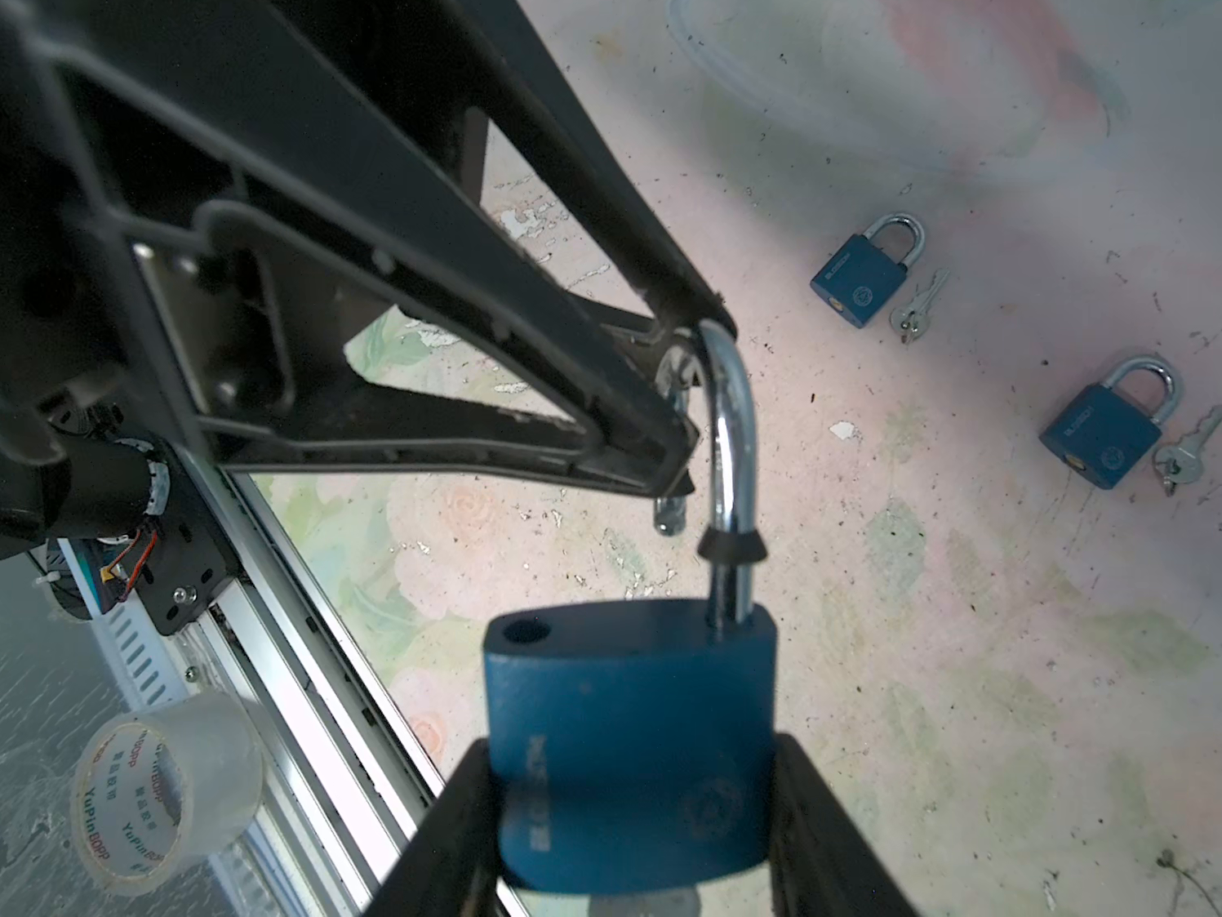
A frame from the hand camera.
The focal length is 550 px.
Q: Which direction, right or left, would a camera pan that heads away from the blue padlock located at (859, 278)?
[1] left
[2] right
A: [1]
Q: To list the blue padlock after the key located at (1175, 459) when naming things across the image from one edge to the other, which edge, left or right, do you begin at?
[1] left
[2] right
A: [2]
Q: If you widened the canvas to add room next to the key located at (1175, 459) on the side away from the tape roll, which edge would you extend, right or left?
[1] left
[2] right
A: [2]
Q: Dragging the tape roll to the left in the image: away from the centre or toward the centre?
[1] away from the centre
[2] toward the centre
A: [1]
